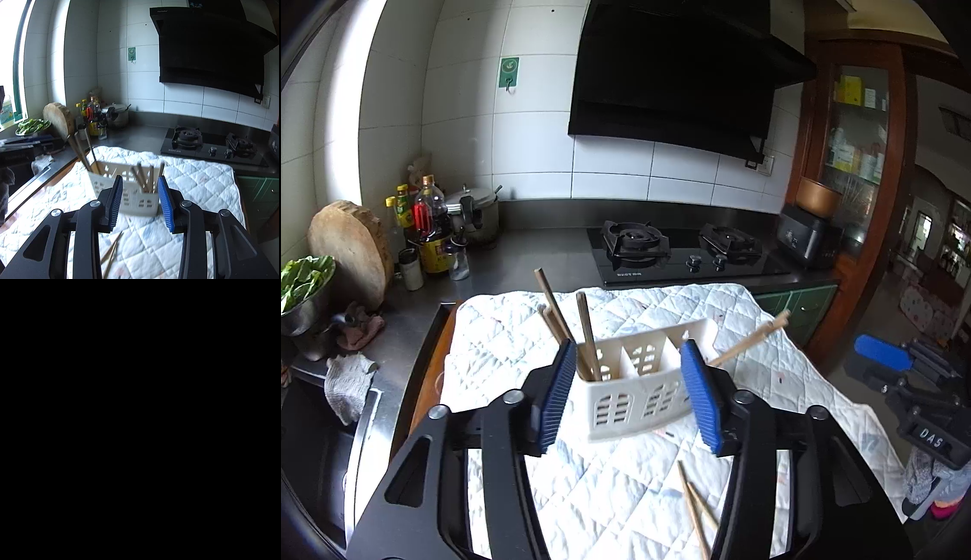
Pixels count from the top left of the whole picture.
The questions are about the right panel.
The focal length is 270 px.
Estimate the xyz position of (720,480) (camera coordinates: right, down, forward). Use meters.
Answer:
(0.121, 0.268, 0.260)

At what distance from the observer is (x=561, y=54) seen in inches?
28.03

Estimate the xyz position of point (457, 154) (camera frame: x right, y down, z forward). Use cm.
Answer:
(-66.7, -48.7, 79.3)

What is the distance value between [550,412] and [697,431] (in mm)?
341

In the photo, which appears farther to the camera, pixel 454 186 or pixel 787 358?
pixel 454 186

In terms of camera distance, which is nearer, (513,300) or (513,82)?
(513,300)

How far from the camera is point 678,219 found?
3.843ft

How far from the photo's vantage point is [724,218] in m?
1.23

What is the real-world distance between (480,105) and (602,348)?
1.00 metres

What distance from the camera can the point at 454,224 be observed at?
70.4 cm

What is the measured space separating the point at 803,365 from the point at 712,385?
1.726ft

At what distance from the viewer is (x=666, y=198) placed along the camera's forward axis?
1134 millimetres

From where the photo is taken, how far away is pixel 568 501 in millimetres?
226

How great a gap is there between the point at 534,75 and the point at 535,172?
40.0 cm

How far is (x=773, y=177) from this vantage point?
120.6 centimetres

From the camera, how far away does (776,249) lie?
1.09m
